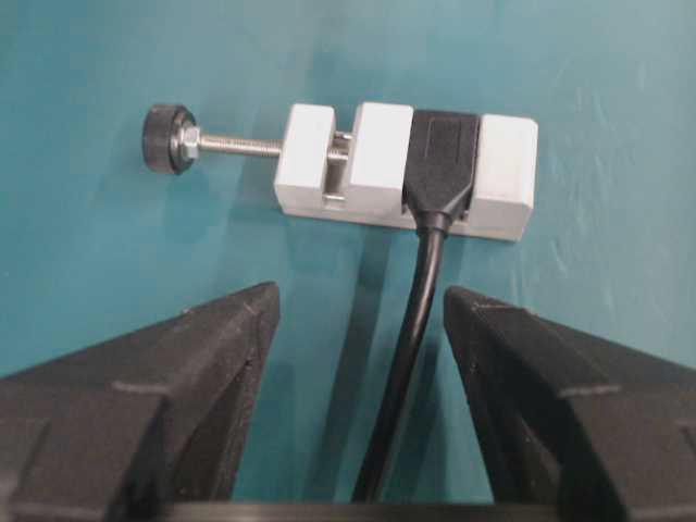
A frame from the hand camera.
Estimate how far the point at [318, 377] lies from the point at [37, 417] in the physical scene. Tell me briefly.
Close to 4.3 inches.
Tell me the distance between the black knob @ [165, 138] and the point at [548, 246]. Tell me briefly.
Around 4.2 inches, point to point.
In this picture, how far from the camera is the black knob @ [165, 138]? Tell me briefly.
Roughly 7.2 inches from the viewpoint.
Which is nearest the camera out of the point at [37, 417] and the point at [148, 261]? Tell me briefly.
The point at [37, 417], I think.
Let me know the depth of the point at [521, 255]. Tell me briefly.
Around 7.4 inches.
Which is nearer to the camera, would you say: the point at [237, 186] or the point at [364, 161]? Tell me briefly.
The point at [364, 161], I think.
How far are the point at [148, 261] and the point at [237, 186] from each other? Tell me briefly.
Close to 1.3 inches.
